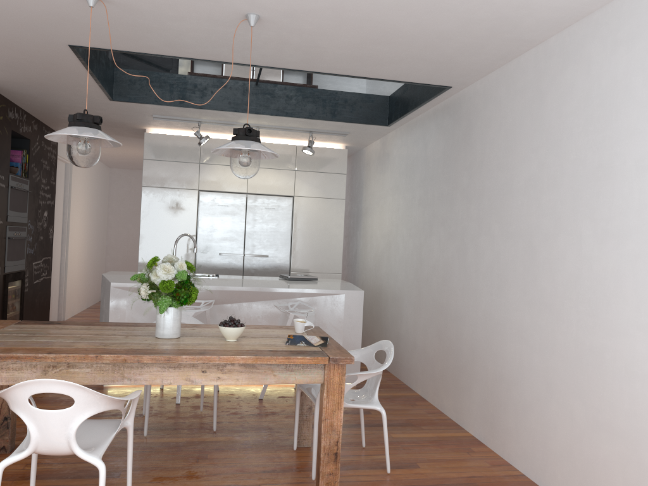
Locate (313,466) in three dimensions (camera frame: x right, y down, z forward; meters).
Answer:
(-0.06, 1.20, 3.00)

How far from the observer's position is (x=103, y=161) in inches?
386

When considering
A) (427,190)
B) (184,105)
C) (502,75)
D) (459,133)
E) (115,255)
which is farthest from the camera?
(115,255)

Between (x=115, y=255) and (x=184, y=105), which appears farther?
(x=115, y=255)

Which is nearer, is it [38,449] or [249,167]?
[38,449]

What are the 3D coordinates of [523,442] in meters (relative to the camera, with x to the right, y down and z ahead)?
(1.16, 1.16, 3.27)

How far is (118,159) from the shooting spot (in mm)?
9450

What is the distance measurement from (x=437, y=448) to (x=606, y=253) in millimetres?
1684

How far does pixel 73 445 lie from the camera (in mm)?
2215

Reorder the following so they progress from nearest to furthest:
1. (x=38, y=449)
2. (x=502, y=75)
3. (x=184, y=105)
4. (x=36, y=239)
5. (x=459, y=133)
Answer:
(x=38, y=449), (x=502, y=75), (x=459, y=133), (x=184, y=105), (x=36, y=239)

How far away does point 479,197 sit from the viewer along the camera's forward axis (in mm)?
3956

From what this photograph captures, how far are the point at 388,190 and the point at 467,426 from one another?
2.80m

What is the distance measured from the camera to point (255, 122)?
19.3ft

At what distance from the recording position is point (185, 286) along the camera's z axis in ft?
9.79

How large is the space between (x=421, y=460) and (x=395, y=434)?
0.45m

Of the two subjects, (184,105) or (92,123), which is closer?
(92,123)

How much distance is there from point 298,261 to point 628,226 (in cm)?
460

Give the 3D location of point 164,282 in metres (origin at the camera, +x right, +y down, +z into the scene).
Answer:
(-0.83, 0.20, 2.91)

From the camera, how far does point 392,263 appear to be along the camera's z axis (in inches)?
228

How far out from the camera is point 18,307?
5917 mm

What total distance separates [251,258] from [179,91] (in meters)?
2.18

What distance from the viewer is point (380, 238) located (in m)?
6.26

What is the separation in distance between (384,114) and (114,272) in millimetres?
3064
